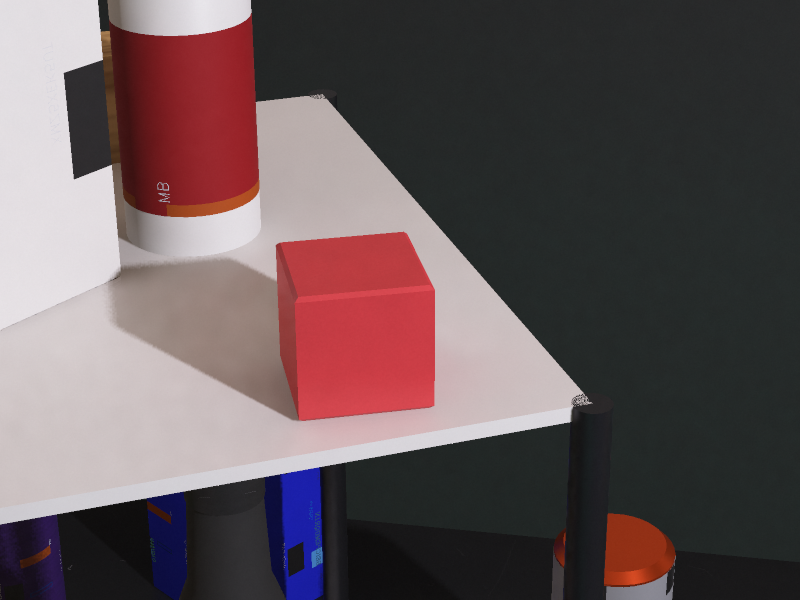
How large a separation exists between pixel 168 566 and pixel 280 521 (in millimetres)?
77

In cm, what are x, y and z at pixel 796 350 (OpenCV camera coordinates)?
(28.9, 3.7, 128.0)

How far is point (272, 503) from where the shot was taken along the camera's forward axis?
906 mm

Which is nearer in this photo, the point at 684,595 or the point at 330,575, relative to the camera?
the point at 330,575

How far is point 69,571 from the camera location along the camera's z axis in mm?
981

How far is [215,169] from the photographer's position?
1.966ft

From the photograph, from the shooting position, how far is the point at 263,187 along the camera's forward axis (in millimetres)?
666

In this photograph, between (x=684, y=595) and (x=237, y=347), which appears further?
(x=684, y=595)

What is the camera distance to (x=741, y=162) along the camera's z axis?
4.018 ft

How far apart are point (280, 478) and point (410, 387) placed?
40.5 centimetres

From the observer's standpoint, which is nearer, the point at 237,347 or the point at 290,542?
the point at 237,347

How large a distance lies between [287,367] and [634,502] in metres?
0.875

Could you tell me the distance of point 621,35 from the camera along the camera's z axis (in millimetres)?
1200

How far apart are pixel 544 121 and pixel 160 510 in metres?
0.448

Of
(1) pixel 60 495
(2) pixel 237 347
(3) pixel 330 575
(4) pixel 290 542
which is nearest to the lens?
(1) pixel 60 495

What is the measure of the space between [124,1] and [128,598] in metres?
0.466

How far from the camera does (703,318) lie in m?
1.282

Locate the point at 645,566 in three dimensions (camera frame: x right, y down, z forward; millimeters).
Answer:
(105, 114, 751)

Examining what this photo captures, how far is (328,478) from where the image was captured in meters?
0.839

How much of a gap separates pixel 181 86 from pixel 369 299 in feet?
0.427

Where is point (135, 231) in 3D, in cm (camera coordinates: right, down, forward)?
(-9.3, -2.4, 61.6)

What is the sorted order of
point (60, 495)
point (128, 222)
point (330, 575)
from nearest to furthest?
1. point (60, 495)
2. point (128, 222)
3. point (330, 575)

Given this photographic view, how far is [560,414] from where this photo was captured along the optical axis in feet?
1.690
